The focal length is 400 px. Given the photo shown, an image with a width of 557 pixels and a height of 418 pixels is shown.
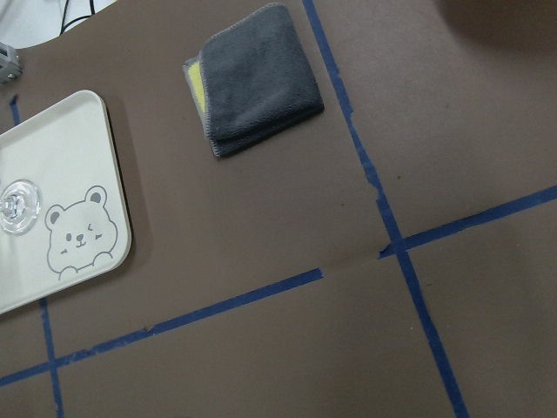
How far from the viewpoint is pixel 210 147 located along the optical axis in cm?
42.6

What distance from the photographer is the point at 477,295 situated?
32.2 centimetres

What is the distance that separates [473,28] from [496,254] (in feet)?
0.654

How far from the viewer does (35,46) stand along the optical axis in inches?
21.23

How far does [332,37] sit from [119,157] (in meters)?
0.269

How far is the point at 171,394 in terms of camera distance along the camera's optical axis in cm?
39.5

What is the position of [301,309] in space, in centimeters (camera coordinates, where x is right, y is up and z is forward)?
(2.0, -9.3, 36.6)

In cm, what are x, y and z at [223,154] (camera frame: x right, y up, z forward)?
(-5.8, 5.5, 41.3)

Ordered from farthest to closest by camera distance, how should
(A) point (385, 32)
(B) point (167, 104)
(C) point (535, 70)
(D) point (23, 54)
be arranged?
(D) point (23, 54)
(B) point (167, 104)
(A) point (385, 32)
(C) point (535, 70)

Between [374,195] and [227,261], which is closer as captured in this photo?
[374,195]

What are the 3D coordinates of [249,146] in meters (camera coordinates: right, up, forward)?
(-0.031, 0.062, 0.410)

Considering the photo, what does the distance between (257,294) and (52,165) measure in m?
0.310

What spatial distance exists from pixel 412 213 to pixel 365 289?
0.077 m

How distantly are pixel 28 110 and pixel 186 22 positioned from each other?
0.804 feet

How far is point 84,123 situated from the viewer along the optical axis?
0.485 meters

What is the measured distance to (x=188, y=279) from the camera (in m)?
0.409

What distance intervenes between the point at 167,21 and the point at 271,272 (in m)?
0.320

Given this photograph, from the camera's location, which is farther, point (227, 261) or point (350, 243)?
point (227, 261)

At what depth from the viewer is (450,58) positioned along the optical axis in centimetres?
35.8

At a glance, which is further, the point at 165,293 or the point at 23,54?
the point at 23,54

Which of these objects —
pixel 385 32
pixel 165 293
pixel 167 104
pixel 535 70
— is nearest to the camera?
pixel 535 70

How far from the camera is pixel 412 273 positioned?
340 millimetres

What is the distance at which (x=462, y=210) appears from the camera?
33.5 cm
